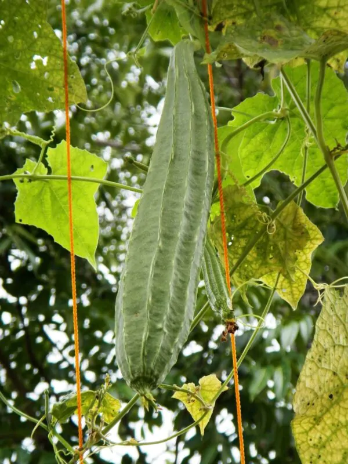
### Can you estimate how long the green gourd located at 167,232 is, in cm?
About 27.2 cm.

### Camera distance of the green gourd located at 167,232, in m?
About 0.751 m.

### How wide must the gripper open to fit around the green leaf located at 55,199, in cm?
About 9.3 cm.

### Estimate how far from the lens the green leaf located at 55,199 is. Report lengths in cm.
About 107.9 cm.

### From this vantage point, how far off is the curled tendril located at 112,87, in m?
About 1.026 m.

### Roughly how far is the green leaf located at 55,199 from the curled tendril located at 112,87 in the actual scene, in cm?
About 14.4 cm.

